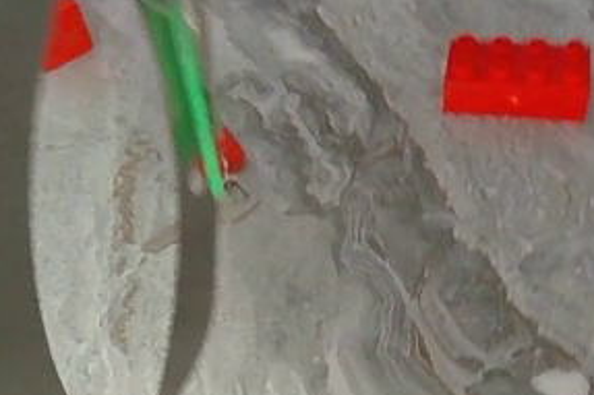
Input: I'm about to grab the red block. How wide is it (millimeters)?
Output: 35
Input: What is the longest dimension of the red block (millimeters)?
Output: 63
Input: Report the depth value at the red block. Report lengths in millimeters.
Output: 354
